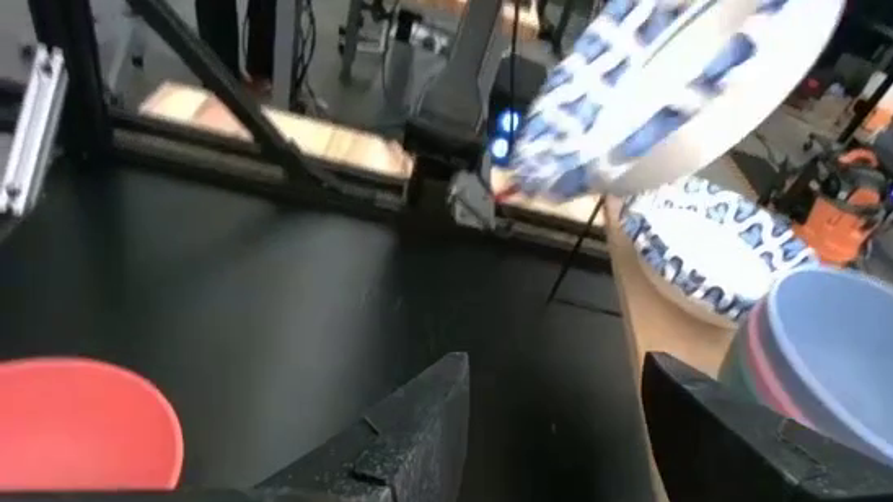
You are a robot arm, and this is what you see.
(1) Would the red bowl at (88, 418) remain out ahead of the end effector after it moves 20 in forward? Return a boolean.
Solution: False
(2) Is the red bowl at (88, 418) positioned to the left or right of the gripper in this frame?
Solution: left
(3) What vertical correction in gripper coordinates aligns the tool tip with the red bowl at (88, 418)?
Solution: Down 6.0 in
